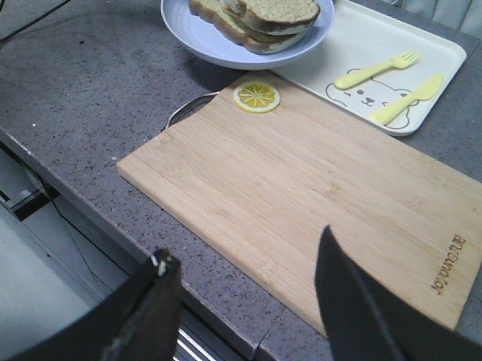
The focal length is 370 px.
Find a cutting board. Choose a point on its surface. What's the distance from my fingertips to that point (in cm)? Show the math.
Where the fingertips would meet: pixel (248, 273), depth ≈ 11.7 cm
Cutting board: pixel (316, 195), depth ≈ 37.0 cm
Ahead = object depth - fingertip depth = 37.0 - 11.7 = 25.3 cm
Right of the fingertips ≈ 7.5 cm
Down from the fingertips ≈ -0.8 cm
Straight-line distance = sqrt(ahead^2 + right^2 + down^2) = sqrt(25.3^2 + 7.5^2 + (-0.8)^2) = 26.4 cm
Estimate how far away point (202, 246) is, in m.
0.344
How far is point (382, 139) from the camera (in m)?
0.429
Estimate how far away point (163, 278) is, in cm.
9.6
